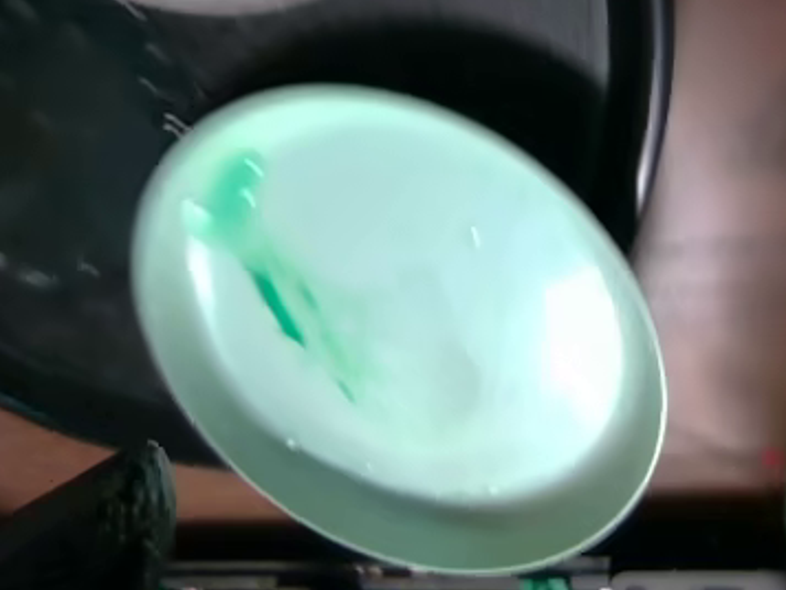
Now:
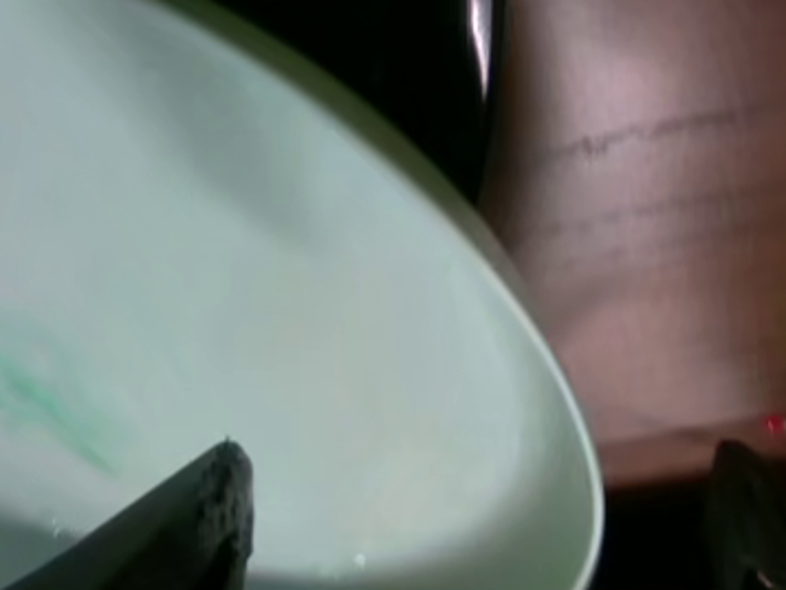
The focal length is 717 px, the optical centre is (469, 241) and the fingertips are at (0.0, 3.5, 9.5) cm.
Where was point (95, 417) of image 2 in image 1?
[363, 362]
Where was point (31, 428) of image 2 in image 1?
[317, 366]
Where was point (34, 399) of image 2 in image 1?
[330, 347]
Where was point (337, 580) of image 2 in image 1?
[472, 504]
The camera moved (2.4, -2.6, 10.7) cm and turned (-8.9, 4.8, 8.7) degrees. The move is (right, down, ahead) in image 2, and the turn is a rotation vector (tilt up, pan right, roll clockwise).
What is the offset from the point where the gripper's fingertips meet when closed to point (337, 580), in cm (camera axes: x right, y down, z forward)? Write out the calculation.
Match in image 1: (472, 504)
Lens distortion: small
With the camera's turn undone = (472, 504) rotated by (8.9, -4.8, -8.7) degrees = (443, 385)
Shift in y = 385 - 580 = -195 px
Pixels from centre = 385 - 241 = 144 px
Depth = (focal length * move down - pixels from centre * move ahead) / shift = (717 * (-2.6) - 144 * 10.7) / (-195) = (-1864.2 - 1540.8) / (-195) = -3405 / (-195) = 17.5 cm
Right of the camera = (x - centre x) * depth / focal length = (337 - 469) * 17.5 / 717 = -3.2 cm
Down from the camera = (y - centre y) * depth / focal length = (580 - 241) * 17.5 / 717 = 8.3 cm
Offset = (right, down, depth) - fingertips = (-3.2, 8.3, 17.5) - (0.0, 3.5, 9.5) = (-3.2, 4.8, 8.0) cm
Would closing now pinch that exact spot? no
